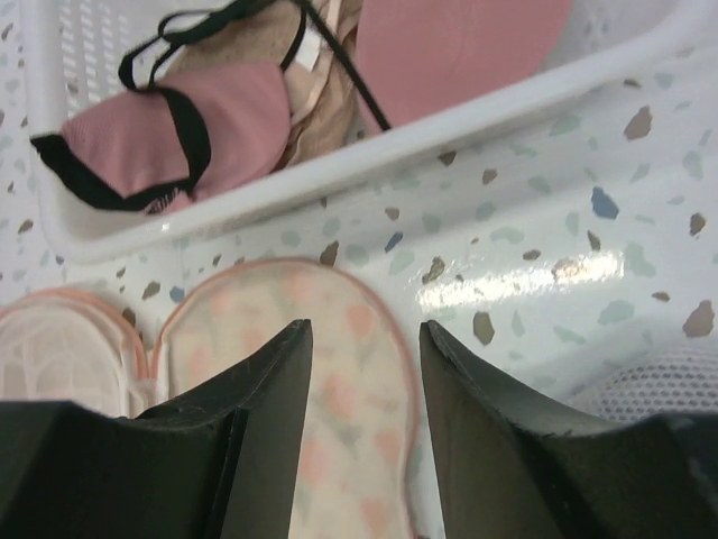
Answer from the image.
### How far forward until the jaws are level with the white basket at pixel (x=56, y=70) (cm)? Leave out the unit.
19.1

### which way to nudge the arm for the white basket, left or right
left

